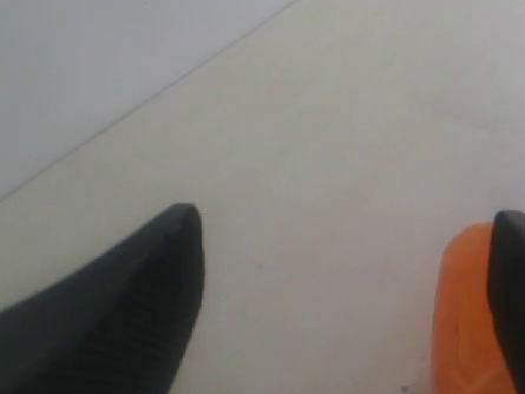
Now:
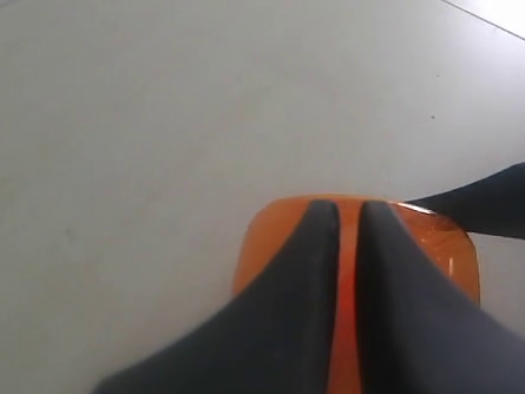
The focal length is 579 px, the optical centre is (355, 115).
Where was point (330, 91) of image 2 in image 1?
[491, 124]
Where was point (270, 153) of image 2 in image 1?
[435, 187]
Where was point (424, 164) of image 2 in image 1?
out of view
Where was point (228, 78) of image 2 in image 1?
[390, 118]
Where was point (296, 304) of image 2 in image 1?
on the gripper
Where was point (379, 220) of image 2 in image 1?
on the gripper
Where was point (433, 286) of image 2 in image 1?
on the gripper
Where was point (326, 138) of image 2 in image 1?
[490, 171]
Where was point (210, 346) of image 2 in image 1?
on the gripper
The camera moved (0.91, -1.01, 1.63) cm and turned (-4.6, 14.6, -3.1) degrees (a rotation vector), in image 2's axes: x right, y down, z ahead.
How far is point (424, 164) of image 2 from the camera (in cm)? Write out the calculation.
In image 1: out of view, so can't triangulate
Estimated depth ≈ 50.9 cm
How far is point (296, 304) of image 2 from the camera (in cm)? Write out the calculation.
In image 1: it moves with the camera, so can't triangulate
Estimated depth ≈ 7.8 cm
